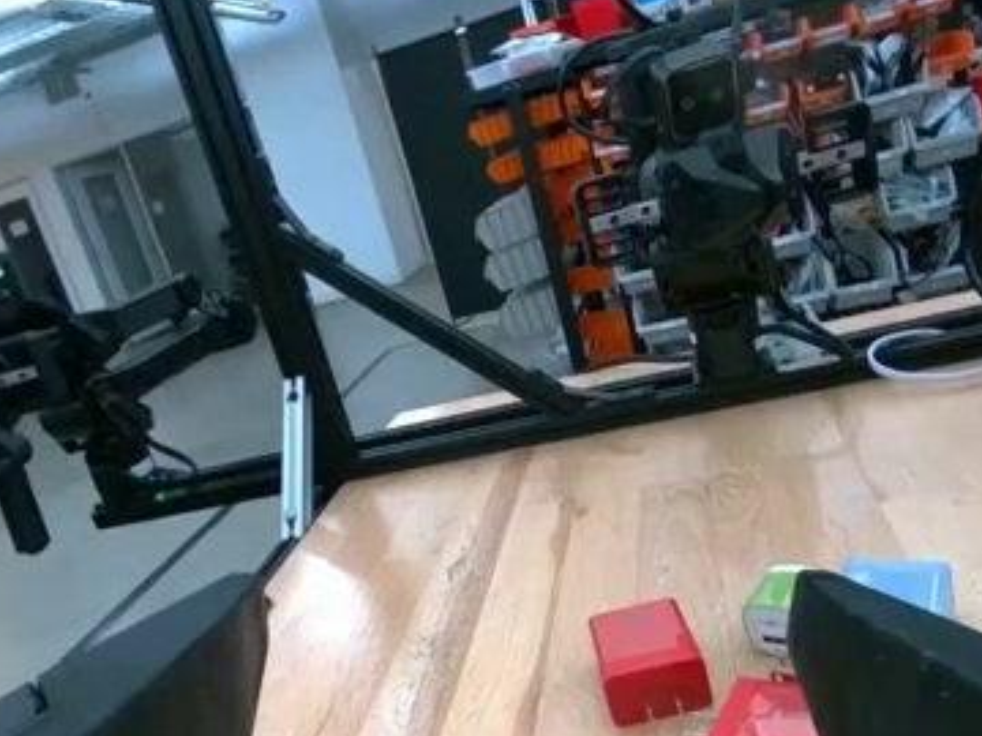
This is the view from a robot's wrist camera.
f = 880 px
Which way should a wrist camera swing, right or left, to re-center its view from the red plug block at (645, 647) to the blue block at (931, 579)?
Right.
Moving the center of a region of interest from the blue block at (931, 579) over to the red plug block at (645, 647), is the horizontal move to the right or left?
Left.
